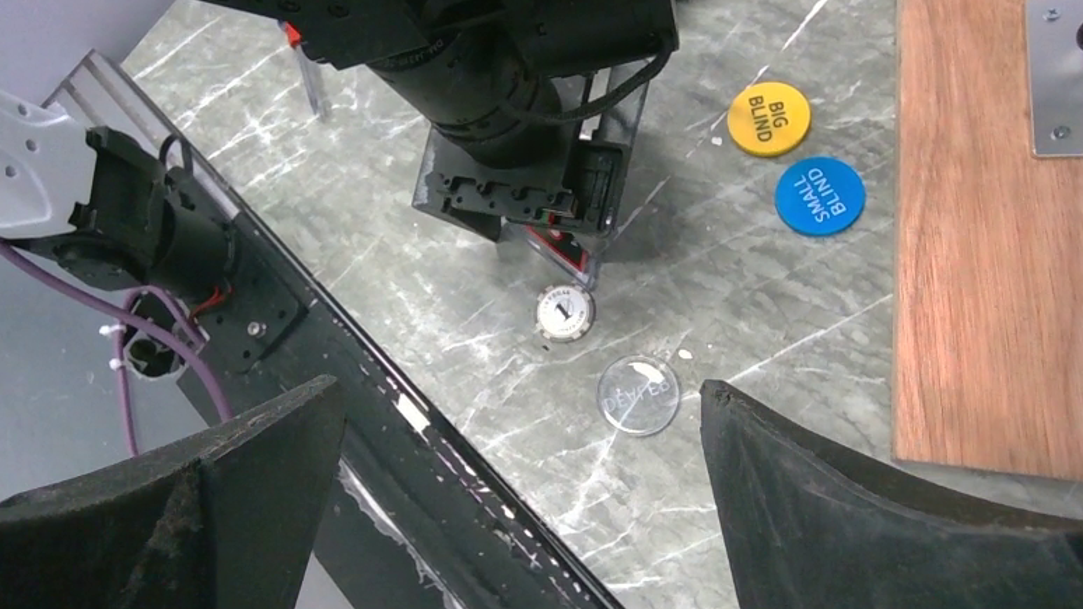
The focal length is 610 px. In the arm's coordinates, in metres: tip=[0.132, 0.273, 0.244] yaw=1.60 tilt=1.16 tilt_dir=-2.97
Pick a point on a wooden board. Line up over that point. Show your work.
Wooden board: at (1002, 261)
Going straight down, the gripper lands at: (654, 444)
Error right in the picture ≈ 0.192 m
Error up in the picture ≈ 0.091 m
Picture right, in the arm's axes = (cos(yaw), sin(yaw)) = (cos(1.60), sin(1.60)) = (-0.029, 1.000)
Picture up, in the arm's axes = (-sin(yaw), cos(yaw)) = (-1.000, -0.029)
Move = error right * picture right + error up * picture up = 0.192 * (-0.029, 1.000) + 0.091 * (-1.000, -0.029) = (-0.097, 0.189) m
Goal = tip + move = (0.132, 0.273) + (-0.097, 0.189) = (0.035, 0.462) m
Length of the move = sqrt((-0.097)^2 + 0.189^2) = 0.212 m
Lined up before moving (within 0.02 m)? 0.212 >= 0.02, so no
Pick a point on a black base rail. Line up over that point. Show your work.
Black base rail: at (400, 415)
Going straight down, the gripper lands at: (654, 444)
Error right in the picture ≈ -0.169 m
Error up in the picture ≈ 0.022 m
Picture right, in the arm's axes = (cos(yaw), sin(yaw)) = (cos(1.60), sin(1.60)) = (-0.029, 1.000)
Picture up, in the arm's axes = (-sin(yaw), cos(yaw)) = (-1.000, -0.029)
Move = error right * picture right + error up * picture up = -0.169 * (-0.029, 1.000) + 0.022 * (-1.000, -0.029) = (-0.017, -0.170) m
Goal = tip + move = (0.132, 0.273) + (-0.017, -0.170) = (0.115, 0.103) m
Length of the move = sqrt((-0.017)^2 + (-0.170)^2) = 0.171 m
Lined up before moving (within 0.02 m)? 0.171 >= 0.02, so no
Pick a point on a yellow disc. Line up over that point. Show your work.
Yellow disc: at (768, 121)
Going straight down, the gripper lands at: (654, 444)
Error right in the picture ≈ 0.084 m
Error up in the picture ≈ 0.199 m
Picture right, in the arm's axes = (cos(yaw), sin(yaw)) = (cos(1.60), sin(1.60)) = (-0.029, 1.000)
Picture up, in the arm's axes = (-sin(yaw), cos(yaw)) = (-1.000, -0.029)
Move = error right * picture right + error up * picture up = 0.084 * (-0.029, 1.000) + 0.199 * (-1.000, -0.029) = (-0.201, 0.078) m
Goal = tip + move = (0.132, 0.273) + (-0.201, 0.078) = (-0.069, 0.351) m
Length of the move = sqrt((-0.201)^2 + 0.078^2) = 0.216 m
Lined up before moving (within 0.02 m)? 0.216 >= 0.02, so no
